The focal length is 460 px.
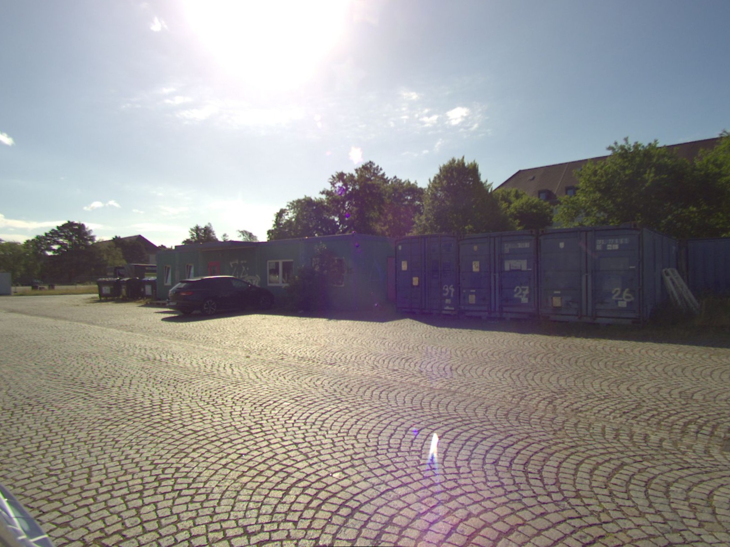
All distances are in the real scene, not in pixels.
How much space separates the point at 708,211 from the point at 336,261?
2196 centimetres

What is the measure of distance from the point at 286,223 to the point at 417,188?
34.0 m

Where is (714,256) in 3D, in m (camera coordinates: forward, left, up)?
(15.98, -12.21, 0.57)

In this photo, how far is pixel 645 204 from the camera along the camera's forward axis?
26.8m

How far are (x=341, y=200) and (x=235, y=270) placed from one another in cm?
2756

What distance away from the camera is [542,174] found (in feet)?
248

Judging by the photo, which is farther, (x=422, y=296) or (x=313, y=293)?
(x=313, y=293)

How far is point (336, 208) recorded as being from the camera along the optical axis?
48.6 metres

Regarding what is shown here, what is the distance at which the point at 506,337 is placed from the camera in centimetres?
1009

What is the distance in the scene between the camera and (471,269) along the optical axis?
14.2m

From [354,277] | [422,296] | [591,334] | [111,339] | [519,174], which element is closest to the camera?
[591,334]

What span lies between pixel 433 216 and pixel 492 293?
29.4 metres

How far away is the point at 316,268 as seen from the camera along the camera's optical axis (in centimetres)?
1826

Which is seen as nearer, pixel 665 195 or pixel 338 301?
pixel 338 301

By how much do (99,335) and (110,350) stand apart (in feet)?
9.94

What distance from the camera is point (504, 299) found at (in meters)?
13.5

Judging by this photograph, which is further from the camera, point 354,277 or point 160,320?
point 354,277

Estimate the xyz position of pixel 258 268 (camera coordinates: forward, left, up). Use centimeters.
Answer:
(2154, 508, 23)

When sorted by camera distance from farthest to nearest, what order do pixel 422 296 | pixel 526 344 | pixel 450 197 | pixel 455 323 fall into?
1. pixel 450 197
2. pixel 422 296
3. pixel 455 323
4. pixel 526 344

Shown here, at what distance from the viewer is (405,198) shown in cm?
7794

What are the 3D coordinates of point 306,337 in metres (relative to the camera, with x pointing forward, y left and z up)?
(10.90, 1.41, -1.49)

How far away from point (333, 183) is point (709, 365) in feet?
148

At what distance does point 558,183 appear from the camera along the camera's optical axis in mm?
71167
